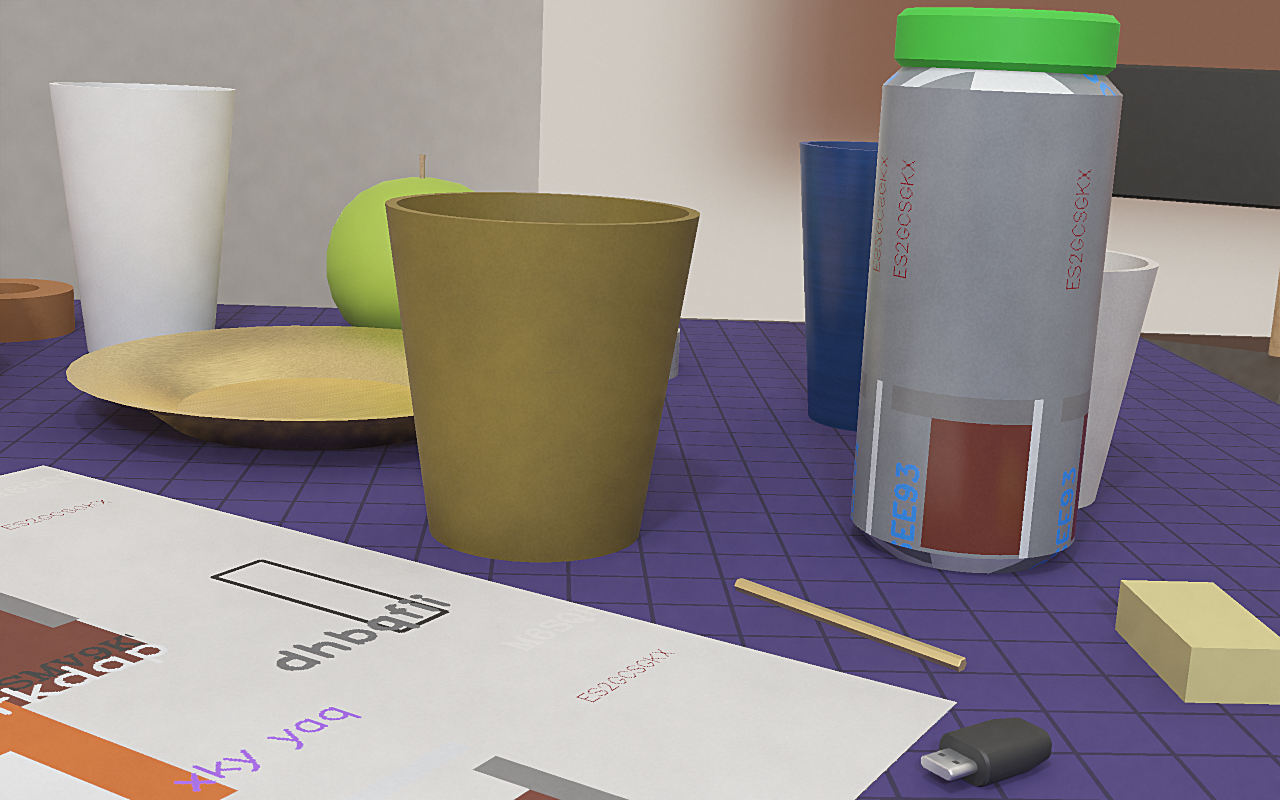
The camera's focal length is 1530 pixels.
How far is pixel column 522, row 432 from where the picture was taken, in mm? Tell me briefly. Around 393 mm.
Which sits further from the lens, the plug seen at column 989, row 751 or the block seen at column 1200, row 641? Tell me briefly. That's the block.
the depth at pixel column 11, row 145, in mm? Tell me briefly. 3453 mm from the camera.
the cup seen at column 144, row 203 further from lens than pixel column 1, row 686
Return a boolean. true
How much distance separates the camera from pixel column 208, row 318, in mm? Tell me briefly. Looks like 653 mm.
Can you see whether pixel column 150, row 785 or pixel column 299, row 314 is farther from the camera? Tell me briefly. Pixel column 299, row 314 is further away.
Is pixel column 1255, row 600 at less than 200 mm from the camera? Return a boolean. false
